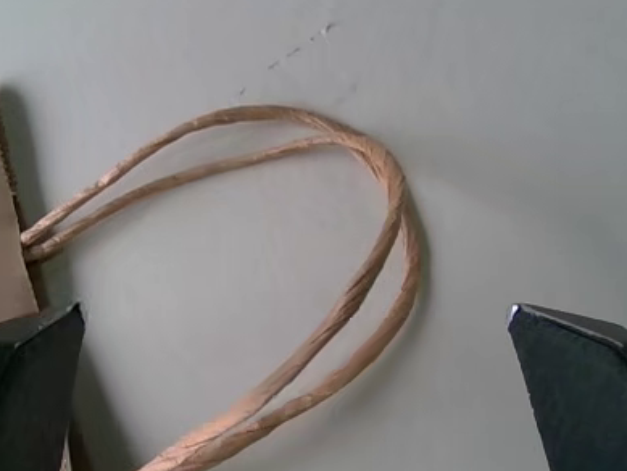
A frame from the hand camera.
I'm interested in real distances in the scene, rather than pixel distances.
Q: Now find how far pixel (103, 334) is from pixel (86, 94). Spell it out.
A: seven centimetres
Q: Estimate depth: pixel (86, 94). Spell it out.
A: seventeen centimetres
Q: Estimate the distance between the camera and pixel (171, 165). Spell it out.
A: sixteen centimetres
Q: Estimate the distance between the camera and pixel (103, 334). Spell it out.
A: fourteen centimetres
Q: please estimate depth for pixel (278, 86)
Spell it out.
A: sixteen centimetres
